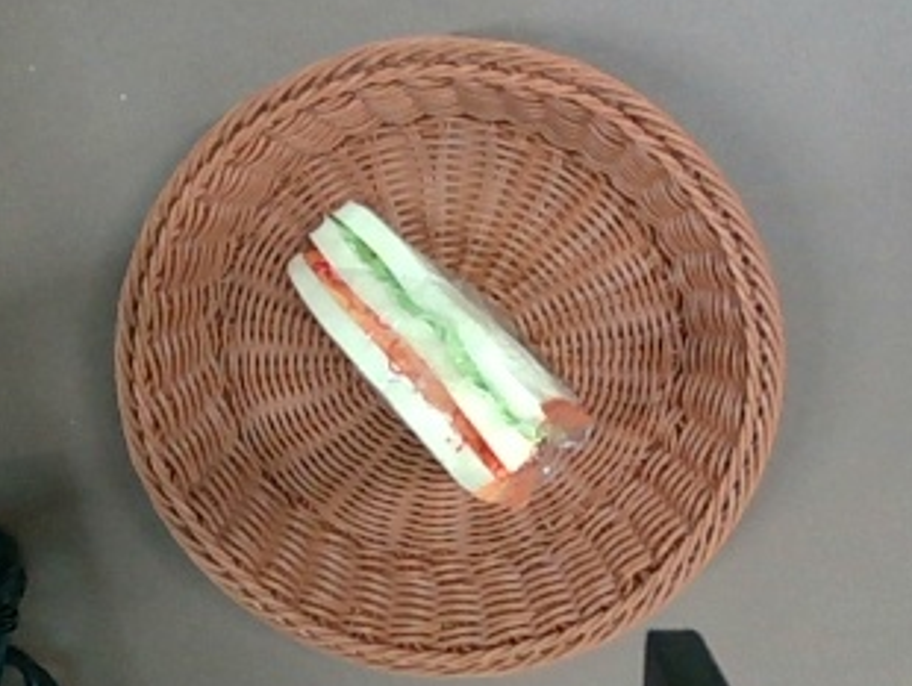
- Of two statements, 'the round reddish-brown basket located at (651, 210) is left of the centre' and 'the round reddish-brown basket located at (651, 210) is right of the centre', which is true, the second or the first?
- the second
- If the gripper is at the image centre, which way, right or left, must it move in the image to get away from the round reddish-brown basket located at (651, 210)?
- left
